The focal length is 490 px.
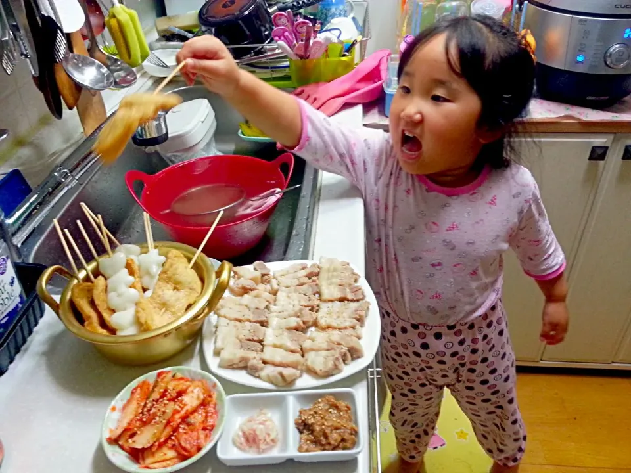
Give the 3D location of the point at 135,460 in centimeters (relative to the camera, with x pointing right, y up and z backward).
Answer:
(-20, -24, -53)

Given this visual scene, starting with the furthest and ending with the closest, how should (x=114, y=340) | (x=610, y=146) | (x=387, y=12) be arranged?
(x=387, y=12)
(x=610, y=146)
(x=114, y=340)

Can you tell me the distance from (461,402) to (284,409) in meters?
0.71

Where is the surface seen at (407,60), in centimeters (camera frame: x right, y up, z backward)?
(14, 28, -76)

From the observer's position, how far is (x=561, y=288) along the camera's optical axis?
41.1 inches

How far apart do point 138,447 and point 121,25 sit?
0.89 m

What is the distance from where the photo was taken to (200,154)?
1.20 m

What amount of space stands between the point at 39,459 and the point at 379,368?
29.9 inches

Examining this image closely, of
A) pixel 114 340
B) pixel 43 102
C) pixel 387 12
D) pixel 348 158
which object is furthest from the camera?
pixel 387 12

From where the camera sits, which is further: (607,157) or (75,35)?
(607,157)

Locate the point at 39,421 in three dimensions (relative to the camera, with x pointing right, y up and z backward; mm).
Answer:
(-334, -224, -592)

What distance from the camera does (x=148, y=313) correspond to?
622 millimetres

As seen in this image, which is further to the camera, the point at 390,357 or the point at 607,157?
the point at 607,157

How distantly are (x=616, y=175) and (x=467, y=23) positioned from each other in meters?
0.84

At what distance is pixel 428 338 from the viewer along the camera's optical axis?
983 millimetres

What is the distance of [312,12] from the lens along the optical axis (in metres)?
1.56

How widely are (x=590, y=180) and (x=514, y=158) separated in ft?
1.93

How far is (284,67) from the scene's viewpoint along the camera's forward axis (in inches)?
52.3

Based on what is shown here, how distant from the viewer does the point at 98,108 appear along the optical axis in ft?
3.76

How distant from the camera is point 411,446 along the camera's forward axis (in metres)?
1.26

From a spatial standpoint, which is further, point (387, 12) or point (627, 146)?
point (387, 12)

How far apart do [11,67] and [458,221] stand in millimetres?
838

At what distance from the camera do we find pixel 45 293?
0.62 metres
